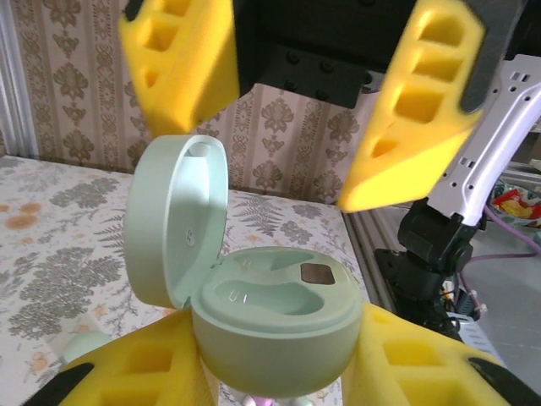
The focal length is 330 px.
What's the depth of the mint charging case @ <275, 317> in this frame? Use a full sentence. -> From the viewpoint of this photo, the mint charging case @ <275, 317> is 63 mm away.
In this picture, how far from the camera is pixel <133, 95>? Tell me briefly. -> The picture puts pixel <133, 95> at a depth of 670 mm.
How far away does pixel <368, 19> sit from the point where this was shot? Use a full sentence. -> In this image, the depth of pixel <368, 19> is roughly 123 mm.
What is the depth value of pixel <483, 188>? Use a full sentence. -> As far as I can tell, pixel <483, 188> is 385 mm from the camera.
